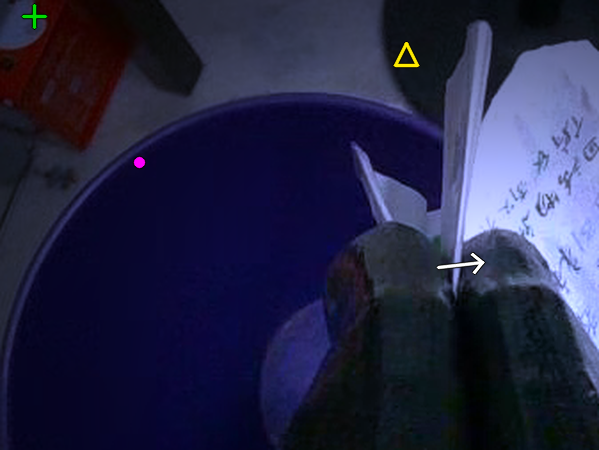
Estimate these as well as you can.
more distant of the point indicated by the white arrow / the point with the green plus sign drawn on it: The point with the green plus sign drawn on it.
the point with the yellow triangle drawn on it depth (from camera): 68.0 cm.
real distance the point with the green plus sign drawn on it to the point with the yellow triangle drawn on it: 32.9 cm.
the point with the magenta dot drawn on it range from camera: 36.5 cm.
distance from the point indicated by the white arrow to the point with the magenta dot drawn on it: 29.9 cm.
